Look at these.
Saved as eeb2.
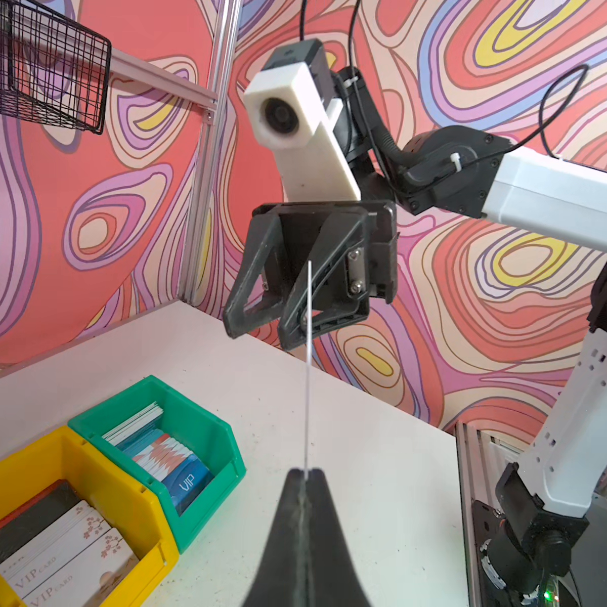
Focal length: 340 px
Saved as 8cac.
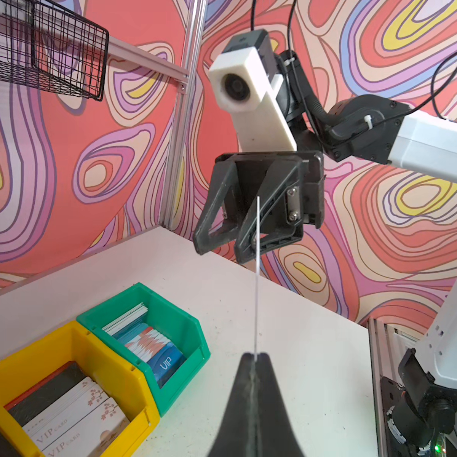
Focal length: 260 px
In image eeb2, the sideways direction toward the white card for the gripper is left.
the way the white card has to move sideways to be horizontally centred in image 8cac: right.
